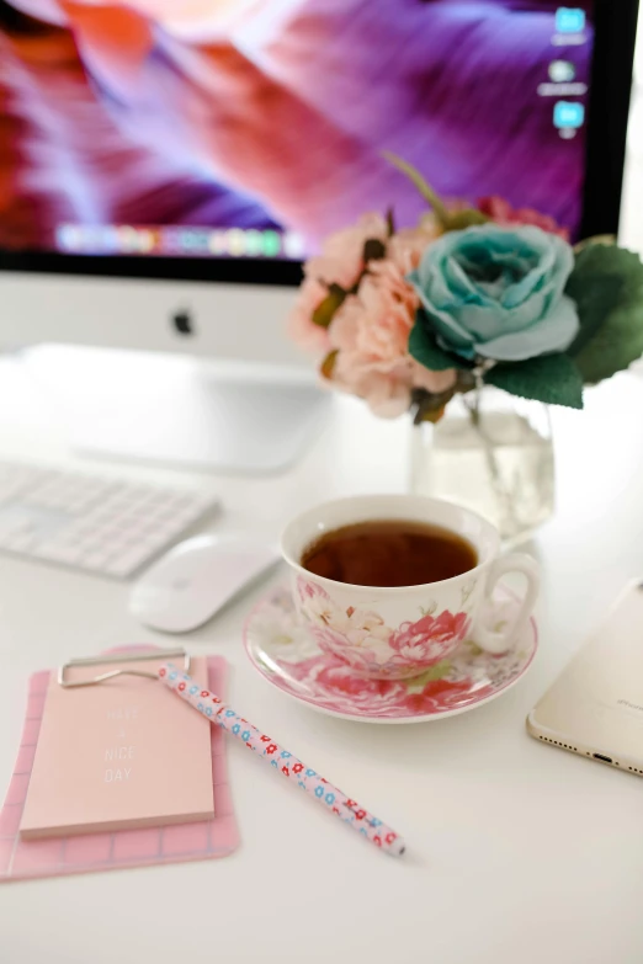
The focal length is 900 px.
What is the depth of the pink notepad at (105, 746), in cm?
40.5
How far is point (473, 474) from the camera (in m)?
0.577
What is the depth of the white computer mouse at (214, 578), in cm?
55.3
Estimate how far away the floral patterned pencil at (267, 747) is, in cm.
39.6
